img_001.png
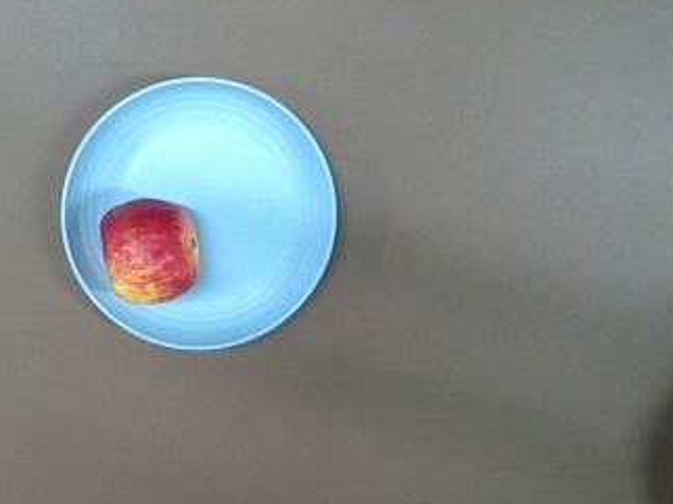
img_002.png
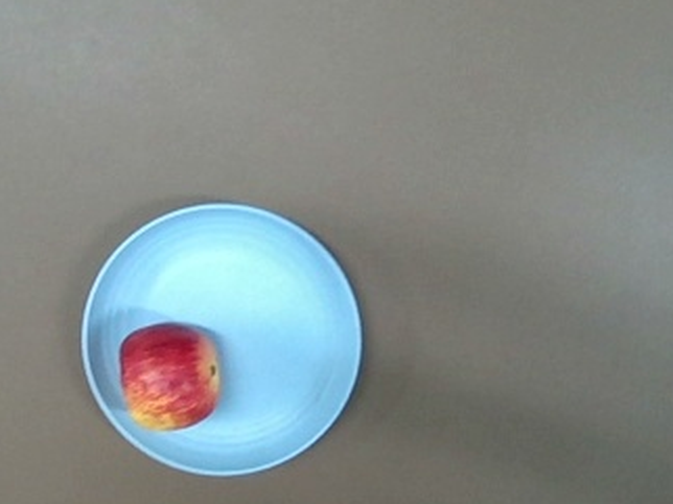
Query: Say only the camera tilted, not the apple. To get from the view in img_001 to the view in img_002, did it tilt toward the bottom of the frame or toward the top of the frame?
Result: toward the top of the frame
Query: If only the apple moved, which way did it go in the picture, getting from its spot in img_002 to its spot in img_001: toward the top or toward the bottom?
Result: toward the top
